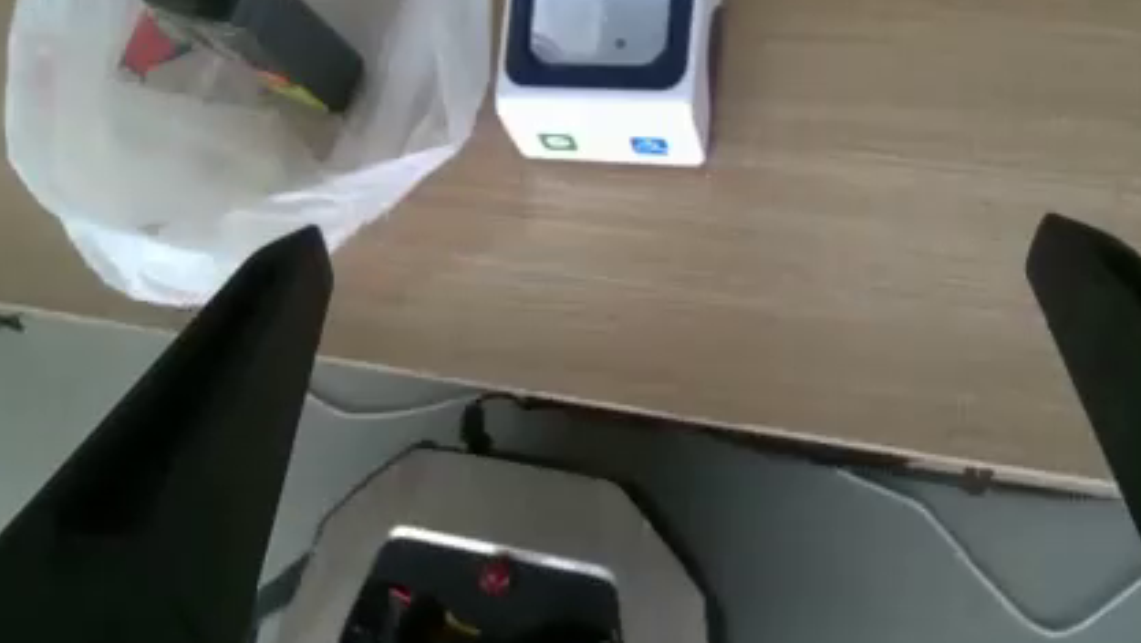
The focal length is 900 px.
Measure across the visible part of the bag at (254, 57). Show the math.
Actual span ≈ 20.2 cm
Edges: (9, 57), (488, 57)
Span in pixels = 488 - 9 = 479 px
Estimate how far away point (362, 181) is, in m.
0.41
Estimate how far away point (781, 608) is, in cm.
105.9
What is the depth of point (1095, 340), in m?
0.11
